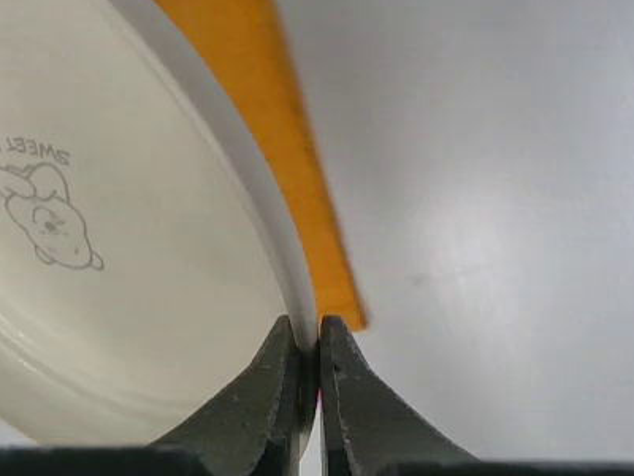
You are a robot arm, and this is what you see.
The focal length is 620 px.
Question: So how far away from us is point (11,80) in this picture?
Answer: About 14.6 centimetres

Question: Which one's further back, point (454,289) or point (138,372)?
Answer: Point (454,289)

Question: Give me the depth of point (507,192).
Answer: About 31.3 centimetres

Question: Length of the straight line joining point (507,192) and point (373,7)?
Answer: About 11.5 centimetres

Question: Let me know the depth of point (373,7).
Answer: About 31.0 centimetres

